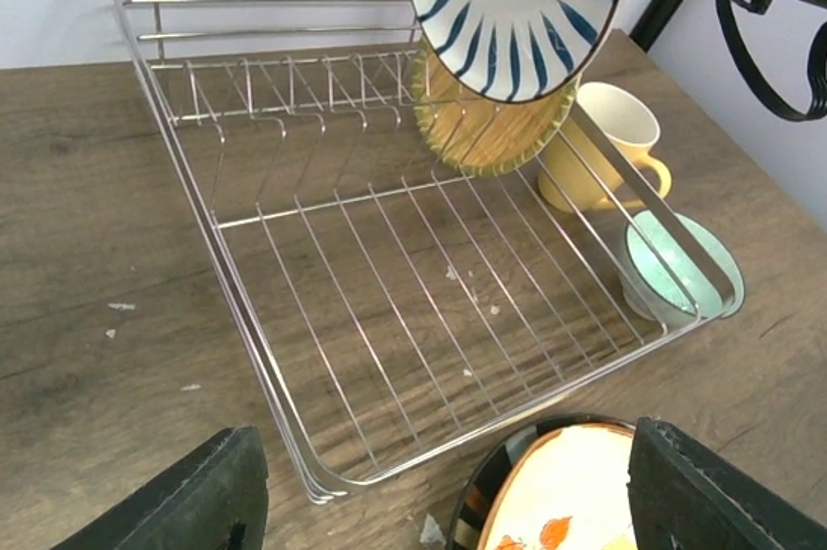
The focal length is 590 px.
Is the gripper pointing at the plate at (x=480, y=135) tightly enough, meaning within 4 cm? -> no
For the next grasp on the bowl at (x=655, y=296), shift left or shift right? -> right
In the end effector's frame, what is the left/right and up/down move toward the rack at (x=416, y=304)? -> left 2.2 cm and down 15.6 cm
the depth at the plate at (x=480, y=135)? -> approx. 49.5 cm
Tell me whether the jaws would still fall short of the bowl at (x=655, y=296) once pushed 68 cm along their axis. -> no
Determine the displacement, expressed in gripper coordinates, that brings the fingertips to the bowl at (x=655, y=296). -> right 16.5 cm, down 16.1 cm and forward 33.4 cm
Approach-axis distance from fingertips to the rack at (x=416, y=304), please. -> approx. 31.4 cm
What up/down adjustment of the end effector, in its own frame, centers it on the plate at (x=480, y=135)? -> down 5.3 cm
